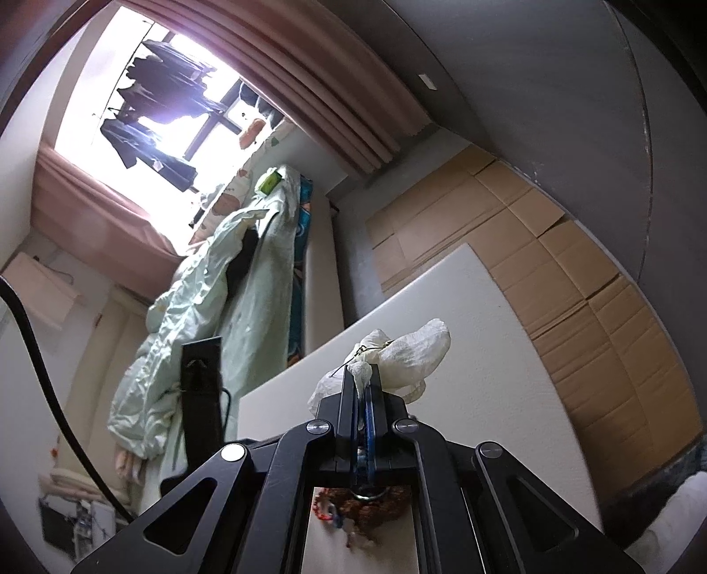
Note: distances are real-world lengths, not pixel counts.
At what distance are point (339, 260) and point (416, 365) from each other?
1.229 m

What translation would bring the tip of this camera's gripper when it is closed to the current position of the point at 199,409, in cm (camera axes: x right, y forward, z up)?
(-9.9, 1.0, -2.9)

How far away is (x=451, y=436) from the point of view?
0.583 feet

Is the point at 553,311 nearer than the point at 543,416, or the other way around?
the point at 543,416

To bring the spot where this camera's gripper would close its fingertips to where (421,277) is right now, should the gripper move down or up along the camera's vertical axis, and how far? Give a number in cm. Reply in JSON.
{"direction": "up", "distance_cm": 6.4}

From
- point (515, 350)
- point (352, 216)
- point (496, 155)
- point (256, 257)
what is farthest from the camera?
point (352, 216)

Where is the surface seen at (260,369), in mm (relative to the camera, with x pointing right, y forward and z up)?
(-196, 519, -133)

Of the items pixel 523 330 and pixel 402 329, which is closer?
pixel 523 330

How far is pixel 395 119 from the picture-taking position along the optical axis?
1.233 metres

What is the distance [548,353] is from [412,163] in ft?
3.925

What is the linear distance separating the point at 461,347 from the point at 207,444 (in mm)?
199

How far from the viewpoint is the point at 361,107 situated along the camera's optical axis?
3.759 ft

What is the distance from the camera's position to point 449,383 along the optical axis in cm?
20.1

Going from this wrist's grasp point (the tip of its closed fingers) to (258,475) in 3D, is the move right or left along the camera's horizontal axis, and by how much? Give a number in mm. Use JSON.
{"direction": "left", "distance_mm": 30}

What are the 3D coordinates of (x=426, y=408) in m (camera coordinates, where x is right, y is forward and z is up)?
(0.056, 0.205, -0.085)

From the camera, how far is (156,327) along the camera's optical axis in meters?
1.310

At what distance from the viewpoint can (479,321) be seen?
0.206 meters

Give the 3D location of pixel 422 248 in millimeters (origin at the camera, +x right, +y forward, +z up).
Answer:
(238, 964, 203)

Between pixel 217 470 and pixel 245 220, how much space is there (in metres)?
0.847

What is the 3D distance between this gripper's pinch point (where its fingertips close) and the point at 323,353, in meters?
0.211

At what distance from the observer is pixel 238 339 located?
58.1 centimetres

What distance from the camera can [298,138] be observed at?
1346 mm

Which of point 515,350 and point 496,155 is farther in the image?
point 496,155

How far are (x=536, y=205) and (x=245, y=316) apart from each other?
0.897m

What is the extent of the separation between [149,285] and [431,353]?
2470mm

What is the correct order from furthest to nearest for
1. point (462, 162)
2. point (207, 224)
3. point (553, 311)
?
point (207, 224) → point (462, 162) → point (553, 311)

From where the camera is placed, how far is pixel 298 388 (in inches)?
13.18
